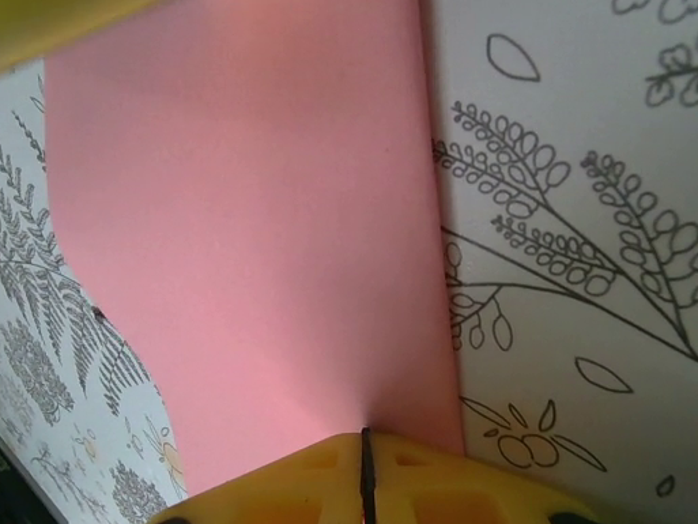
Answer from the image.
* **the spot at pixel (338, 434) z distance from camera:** 9 centimetres
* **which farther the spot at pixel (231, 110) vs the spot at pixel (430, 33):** the spot at pixel (231, 110)
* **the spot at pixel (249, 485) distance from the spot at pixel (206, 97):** 6 centimetres
